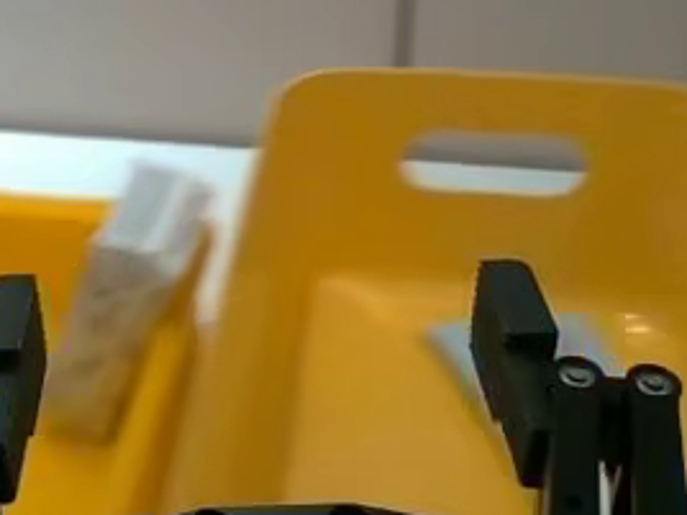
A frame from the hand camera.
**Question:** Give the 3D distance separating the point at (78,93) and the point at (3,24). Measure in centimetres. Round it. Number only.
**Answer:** 6

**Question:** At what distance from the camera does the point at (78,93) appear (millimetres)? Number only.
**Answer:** 569

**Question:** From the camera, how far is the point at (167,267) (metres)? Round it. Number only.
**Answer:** 0.36

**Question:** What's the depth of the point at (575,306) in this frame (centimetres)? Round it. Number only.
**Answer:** 50

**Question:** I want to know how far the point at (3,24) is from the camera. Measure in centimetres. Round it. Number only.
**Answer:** 54

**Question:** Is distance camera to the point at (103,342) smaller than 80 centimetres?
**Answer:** Yes.

